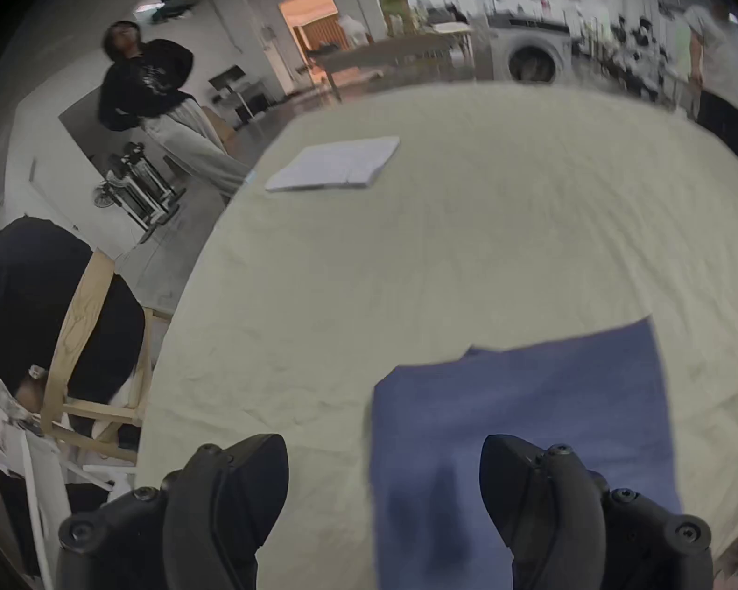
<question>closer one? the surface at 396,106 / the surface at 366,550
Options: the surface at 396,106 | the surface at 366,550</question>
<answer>the surface at 366,550</answer>
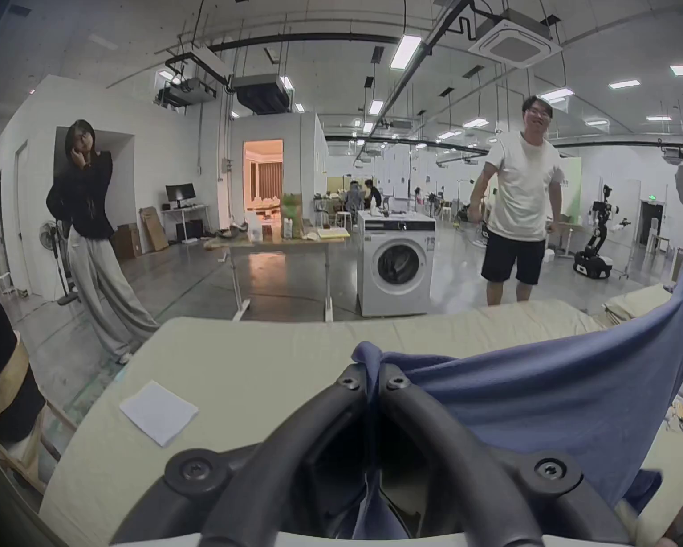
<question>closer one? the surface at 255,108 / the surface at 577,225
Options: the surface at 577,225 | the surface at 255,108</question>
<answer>the surface at 577,225</answer>
